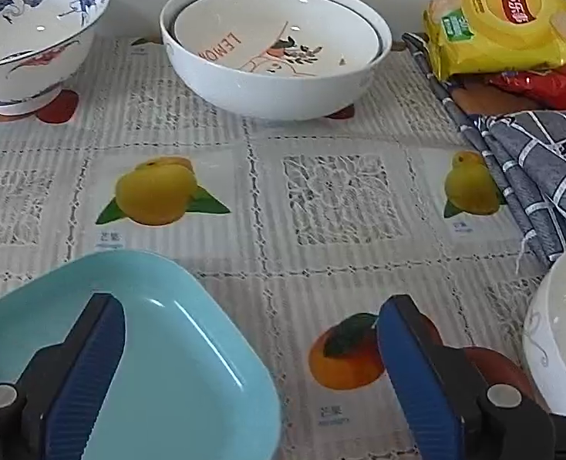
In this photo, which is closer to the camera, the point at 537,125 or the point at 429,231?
the point at 429,231

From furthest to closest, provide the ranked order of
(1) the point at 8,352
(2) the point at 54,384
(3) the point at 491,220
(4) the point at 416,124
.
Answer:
(4) the point at 416,124 > (3) the point at 491,220 > (1) the point at 8,352 > (2) the point at 54,384

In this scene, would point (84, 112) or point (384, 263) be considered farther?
point (84, 112)

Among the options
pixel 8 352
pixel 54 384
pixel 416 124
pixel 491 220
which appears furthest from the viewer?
pixel 416 124

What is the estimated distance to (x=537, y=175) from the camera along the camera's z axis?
319mm

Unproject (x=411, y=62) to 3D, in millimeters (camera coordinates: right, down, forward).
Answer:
(144, -182, 487)

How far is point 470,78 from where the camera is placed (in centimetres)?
46.2

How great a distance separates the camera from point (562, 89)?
0.423 m

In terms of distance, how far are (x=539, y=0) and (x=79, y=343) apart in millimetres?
502

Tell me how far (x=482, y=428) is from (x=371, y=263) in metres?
0.239

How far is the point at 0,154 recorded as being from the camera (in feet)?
1.070

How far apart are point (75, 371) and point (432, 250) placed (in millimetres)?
279

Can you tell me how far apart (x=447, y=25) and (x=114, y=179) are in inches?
13.52

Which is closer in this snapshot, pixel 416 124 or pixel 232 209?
pixel 232 209

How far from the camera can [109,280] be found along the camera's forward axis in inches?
9.47

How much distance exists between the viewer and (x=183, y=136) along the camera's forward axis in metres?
0.361

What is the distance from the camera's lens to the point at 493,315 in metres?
0.291

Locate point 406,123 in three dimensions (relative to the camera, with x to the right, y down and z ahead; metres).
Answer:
(0.113, -0.094, 0.411)

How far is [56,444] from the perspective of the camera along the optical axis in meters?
0.067

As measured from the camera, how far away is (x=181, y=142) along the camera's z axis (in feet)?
1.169

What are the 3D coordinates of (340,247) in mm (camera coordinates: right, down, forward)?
(38, 12, 314)

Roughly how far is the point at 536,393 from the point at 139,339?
222mm

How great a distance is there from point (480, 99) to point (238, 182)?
0.271 m
